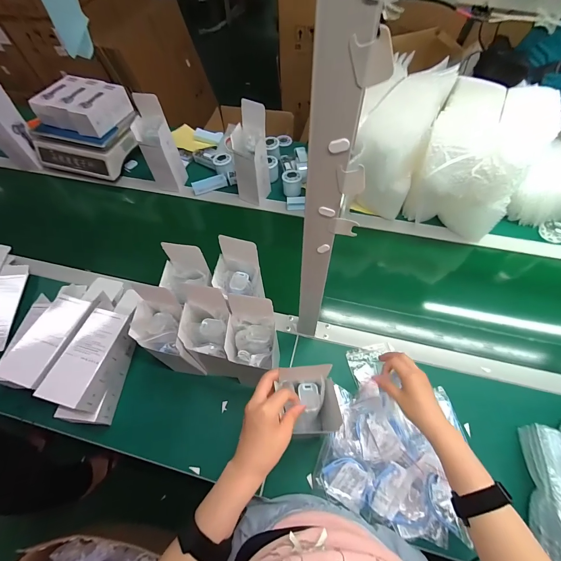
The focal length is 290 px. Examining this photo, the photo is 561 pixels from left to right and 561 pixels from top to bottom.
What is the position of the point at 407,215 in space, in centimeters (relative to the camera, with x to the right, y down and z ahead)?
(34.4, -17.7, 78.5)

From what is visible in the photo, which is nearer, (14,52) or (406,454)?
(406,454)

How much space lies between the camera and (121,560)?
2.428 feet

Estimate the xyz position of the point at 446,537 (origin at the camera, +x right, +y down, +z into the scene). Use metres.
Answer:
(0.254, 0.393, 0.444)

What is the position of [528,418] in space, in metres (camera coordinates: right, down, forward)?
(0.442, 0.247, 0.518)

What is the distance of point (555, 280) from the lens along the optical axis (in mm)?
874

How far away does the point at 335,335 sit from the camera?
642mm

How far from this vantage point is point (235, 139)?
0.720 metres

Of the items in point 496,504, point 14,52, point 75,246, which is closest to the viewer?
point 496,504

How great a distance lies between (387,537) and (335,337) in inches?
13.10

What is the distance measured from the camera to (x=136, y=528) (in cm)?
100.8

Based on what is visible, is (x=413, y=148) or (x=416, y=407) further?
(x=413, y=148)

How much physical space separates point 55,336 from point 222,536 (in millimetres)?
422

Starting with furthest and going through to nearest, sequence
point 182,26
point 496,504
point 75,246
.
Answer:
1. point 182,26
2. point 75,246
3. point 496,504

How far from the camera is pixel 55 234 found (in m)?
1.193

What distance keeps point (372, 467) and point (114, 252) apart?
1.289 m

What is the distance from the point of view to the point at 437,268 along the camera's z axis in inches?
34.47

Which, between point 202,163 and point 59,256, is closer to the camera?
point 202,163

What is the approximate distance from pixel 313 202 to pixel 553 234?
2.590 ft

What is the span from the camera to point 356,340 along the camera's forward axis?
0.635 m

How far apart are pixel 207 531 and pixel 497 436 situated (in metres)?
0.516

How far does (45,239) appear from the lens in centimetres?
120.2

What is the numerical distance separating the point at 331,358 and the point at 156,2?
2.239 m
